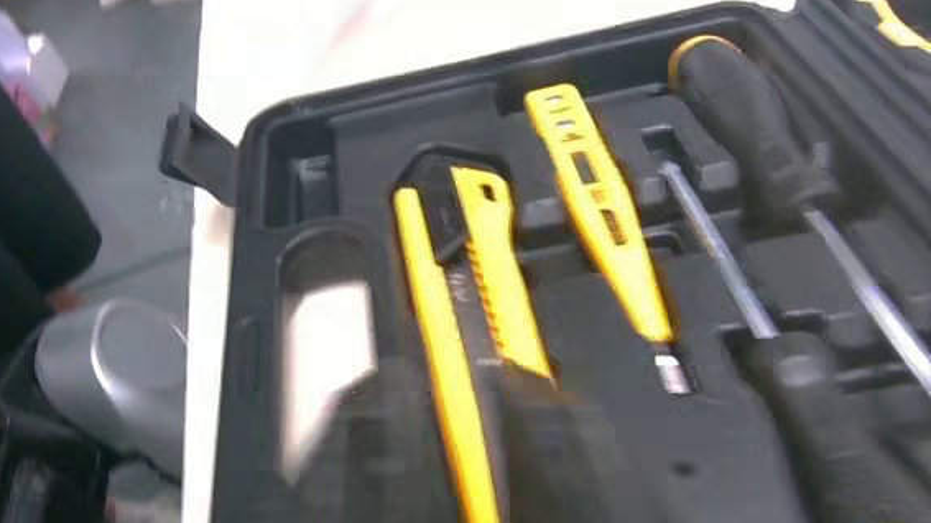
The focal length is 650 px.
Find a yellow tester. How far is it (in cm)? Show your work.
Location: (592, 188)
Edges: (587, 250), (640, 229)
Span in pixels = sqrt((640 - 587)^2 + (250 - 229)^2) = 57 px
Physical span: about 1.7 cm
Distance from the camera = focal length * physical span / span in pixels = 650 * 1.7 / 57 = 19.4 cm
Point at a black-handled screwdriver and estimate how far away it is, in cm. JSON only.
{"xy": [721, 83], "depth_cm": 20.4}
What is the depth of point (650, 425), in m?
0.146
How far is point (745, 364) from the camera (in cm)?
15.2
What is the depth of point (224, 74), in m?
0.321
